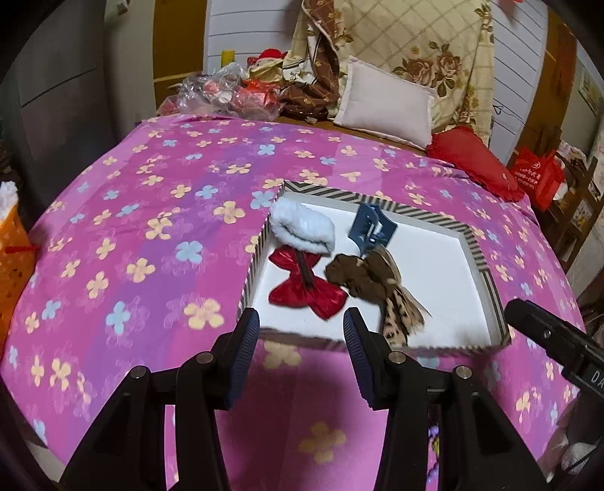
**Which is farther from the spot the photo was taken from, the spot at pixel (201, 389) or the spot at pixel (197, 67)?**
The spot at pixel (197, 67)

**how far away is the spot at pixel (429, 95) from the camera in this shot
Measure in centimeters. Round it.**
76 centimeters

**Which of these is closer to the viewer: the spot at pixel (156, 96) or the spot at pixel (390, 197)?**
The spot at pixel (390, 197)

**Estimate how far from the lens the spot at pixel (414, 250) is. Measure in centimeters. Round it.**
32 centimeters

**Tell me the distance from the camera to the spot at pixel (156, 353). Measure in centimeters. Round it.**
18 centimeters

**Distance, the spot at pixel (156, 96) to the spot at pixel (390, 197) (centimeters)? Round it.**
136 centimeters

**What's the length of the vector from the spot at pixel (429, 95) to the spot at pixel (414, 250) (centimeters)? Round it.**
93 centimeters

